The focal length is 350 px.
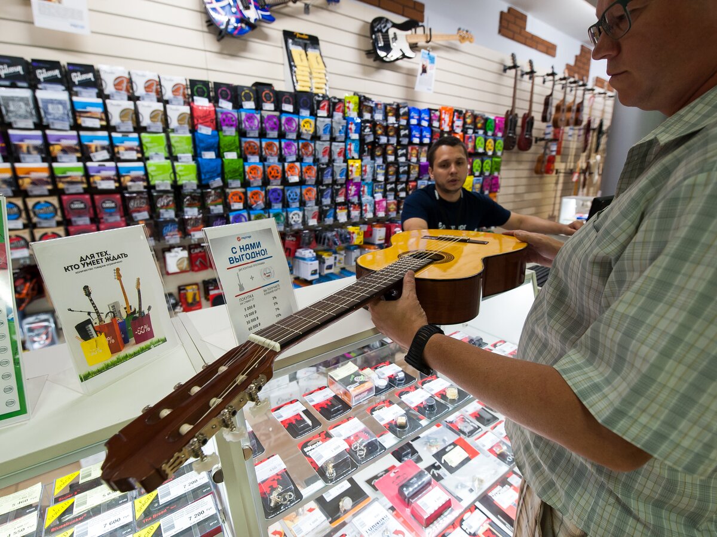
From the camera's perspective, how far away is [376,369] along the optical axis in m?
1.69

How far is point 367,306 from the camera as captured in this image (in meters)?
1.07

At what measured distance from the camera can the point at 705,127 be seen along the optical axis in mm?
473

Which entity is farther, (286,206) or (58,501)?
(286,206)

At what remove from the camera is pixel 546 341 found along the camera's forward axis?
730mm

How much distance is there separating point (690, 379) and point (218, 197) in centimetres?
276

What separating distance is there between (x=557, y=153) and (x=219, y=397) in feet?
23.1

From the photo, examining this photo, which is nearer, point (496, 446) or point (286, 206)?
point (496, 446)

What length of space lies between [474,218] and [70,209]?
277 centimetres

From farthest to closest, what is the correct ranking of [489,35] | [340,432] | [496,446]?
1. [489,35]
2. [496,446]
3. [340,432]

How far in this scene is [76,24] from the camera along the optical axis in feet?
6.72

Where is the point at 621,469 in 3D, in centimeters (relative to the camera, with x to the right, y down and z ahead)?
(36, 27, 47)

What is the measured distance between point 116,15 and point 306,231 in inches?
77.2

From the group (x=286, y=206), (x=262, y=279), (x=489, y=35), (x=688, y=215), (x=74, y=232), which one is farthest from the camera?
(x=489, y=35)

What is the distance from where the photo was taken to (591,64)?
22.7ft

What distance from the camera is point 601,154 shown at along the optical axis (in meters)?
6.99

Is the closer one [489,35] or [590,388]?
[590,388]

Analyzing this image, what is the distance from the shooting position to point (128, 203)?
7.75 ft

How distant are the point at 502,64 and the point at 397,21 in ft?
6.62

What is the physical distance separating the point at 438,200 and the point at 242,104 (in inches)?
64.9

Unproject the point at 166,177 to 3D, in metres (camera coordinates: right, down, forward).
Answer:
(-1.33, -0.63, 2.42)

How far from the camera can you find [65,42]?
7.24 feet

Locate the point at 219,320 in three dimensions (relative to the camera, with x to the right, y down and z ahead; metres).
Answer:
(-0.43, 0.16, 1.07)
